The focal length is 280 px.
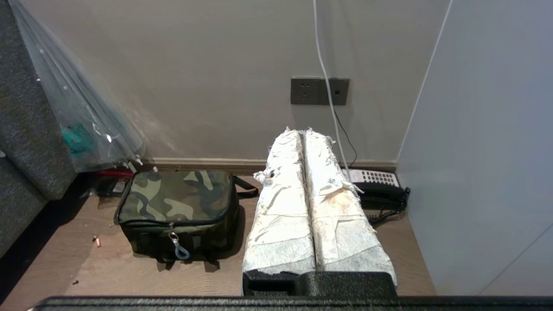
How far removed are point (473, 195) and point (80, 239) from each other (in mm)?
1125

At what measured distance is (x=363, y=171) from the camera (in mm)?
1042

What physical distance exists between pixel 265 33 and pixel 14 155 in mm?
750

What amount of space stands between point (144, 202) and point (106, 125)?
0.944 feet

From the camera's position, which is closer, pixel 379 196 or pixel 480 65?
pixel 480 65

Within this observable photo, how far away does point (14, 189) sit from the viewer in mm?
769

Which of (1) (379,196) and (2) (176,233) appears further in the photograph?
(1) (379,196)

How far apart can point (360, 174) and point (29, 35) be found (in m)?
1.079

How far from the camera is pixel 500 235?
527 mm

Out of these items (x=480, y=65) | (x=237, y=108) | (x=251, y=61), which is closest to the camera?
(x=480, y=65)

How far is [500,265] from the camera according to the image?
0.527m

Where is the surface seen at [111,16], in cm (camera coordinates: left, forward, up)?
(44.9, 74.2, 37.6)

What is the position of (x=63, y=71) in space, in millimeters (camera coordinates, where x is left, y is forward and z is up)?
(614, 788, 241)

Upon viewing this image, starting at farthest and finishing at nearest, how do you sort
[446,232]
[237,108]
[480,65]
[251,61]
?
[237,108], [251,61], [446,232], [480,65]

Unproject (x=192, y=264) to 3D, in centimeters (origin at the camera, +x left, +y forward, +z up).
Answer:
(25.6, 82.9, -32.4)

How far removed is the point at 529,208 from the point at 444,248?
0.298 metres

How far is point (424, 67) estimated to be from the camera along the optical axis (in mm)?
805

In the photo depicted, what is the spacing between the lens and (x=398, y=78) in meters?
0.833

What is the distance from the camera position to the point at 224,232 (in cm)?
79.0

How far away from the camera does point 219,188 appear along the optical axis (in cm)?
82.6

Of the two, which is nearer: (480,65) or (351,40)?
(480,65)

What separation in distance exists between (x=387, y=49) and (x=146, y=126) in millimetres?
824

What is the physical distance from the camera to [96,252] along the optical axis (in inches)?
33.94
